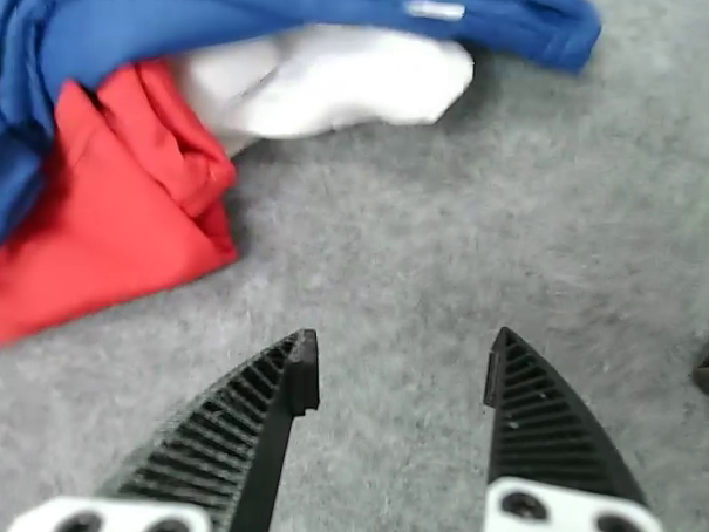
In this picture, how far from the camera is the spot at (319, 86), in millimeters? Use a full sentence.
The depth of the spot at (319, 86) is 193 millimeters.
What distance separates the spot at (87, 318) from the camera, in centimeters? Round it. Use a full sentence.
The camera is separated from the spot at (87, 318) by 21 centimeters.
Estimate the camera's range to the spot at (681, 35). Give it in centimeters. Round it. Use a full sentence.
The estimated depth of the spot at (681, 35) from the camera is 21 centimeters.
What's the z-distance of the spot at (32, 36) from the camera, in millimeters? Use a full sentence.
Measured from the camera, the spot at (32, 36) is 172 millimeters away.
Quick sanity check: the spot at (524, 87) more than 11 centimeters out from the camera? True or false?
true
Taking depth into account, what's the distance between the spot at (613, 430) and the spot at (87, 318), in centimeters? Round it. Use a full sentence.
The spot at (87, 318) lies at a distance from the spot at (613, 430) of about 20 centimeters.
